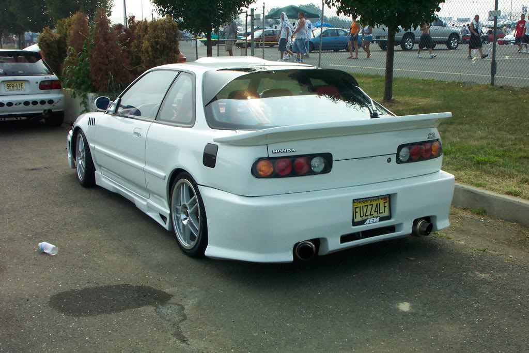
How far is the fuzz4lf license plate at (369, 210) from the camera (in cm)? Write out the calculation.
Edges: (352, 213), (390, 207)
Actual size ≈ 24.0 cm
Apparent size = √((390 - 352)² + (213 - 207)²) = 38 px
Focal length ≈ 690 px
Depth = focal length · actual size / apparent size = 690 · 24.0 / 38 = 435.8 cm
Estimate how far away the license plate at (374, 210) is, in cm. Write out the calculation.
Edges: (352, 213), (390, 207)
Actual size ≈ 24.0 cm
Apparent size = √((390 - 352)² + (213 - 207)²) = 38 px
Depth = focal length · actual size / apparent size = 690 · 24.0 / 38 = 435.8 cm
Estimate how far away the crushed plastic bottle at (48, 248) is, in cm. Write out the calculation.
Edges: (38, 244), (58, 252)
Actual size ≈ 15.1 cm
Apparent size = √((58 - 38)² + (252 - 244)²) = 22 px
Depth = focal length · actual size / apparent size = 690 · 15.1 / 22 = 473.6 cm
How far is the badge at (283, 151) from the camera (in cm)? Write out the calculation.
Edges: (271, 151), (295, 150)
Actual size ≈ 13.8 cm
Apparent size = √((295 - 271)² + (151 - 150)²) = 24 px
Depth = focal length · actual size / apparent size = 690 · 13.8 / 24 = 396.8 cm
